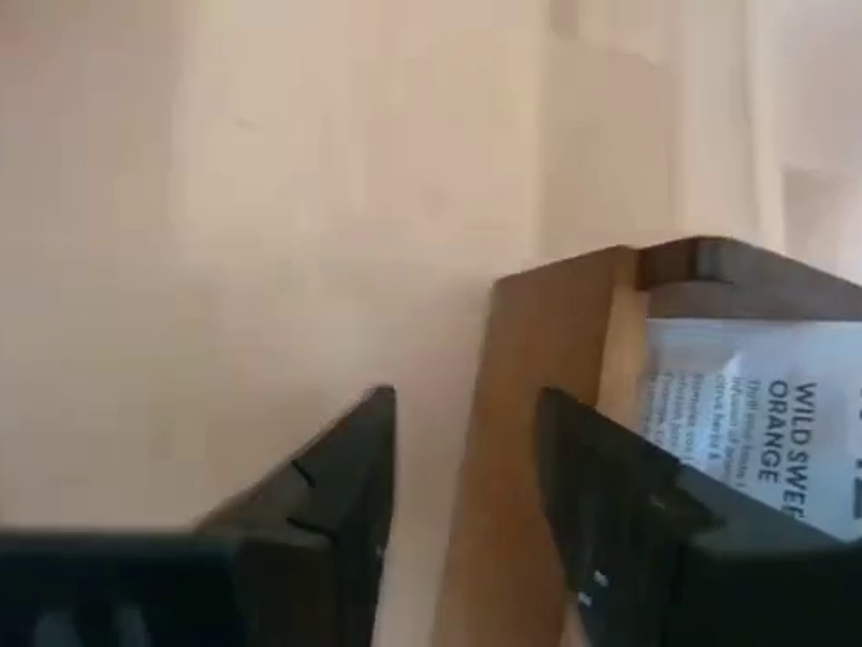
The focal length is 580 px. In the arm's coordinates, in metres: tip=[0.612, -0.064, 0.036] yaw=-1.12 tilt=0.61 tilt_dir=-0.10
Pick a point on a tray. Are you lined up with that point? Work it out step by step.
Tray: pixel (550, 360)
Spot straight below the gripper: (397, 421)
Offset right in the image ≈ 0.020 m
Offset up in the image ≈ 0.013 m
Image right, in the arm's axes = (cos(yaw), sin(yaw)) = (cos(-1.12), sin(-1.12)) = (0.436, -0.900)
Image up, in the arm's axes = (-sin(yaw), cos(yaw)) = (0.900, 0.436)
Move = offset right · image right + offset up · image up = 0.020 · (0.436, -0.900) + 0.013 · (0.900, 0.436) = (0.020, -0.012) m
Target = tip + move = (0.612, -0.064) + (0.020, -0.012) = (0.632, -0.076) m
Distance to move = √(0.020² + (-0.012)²) = 0.023 m
Lined up (within 0.02 m)? 0.023 ≥ 0.02, so no
